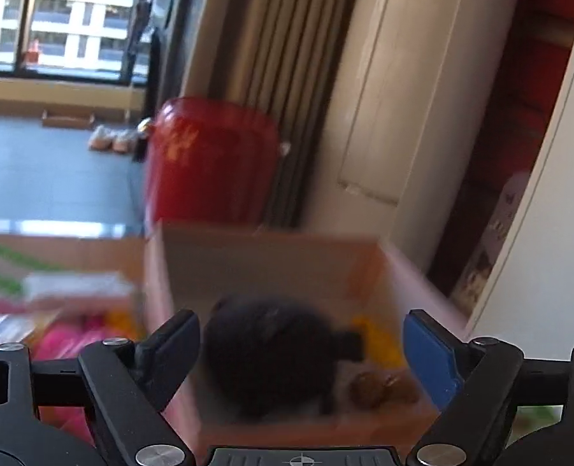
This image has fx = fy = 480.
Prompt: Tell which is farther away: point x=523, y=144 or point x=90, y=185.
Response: point x=90, y=185

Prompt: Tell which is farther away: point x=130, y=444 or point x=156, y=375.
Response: point x=156, y=375

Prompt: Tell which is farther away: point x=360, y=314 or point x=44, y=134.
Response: point x=44, y=134

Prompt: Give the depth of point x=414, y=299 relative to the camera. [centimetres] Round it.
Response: 36

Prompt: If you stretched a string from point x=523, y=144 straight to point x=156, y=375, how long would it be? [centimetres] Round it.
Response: 110

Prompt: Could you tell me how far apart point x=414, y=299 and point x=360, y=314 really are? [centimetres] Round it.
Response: 6

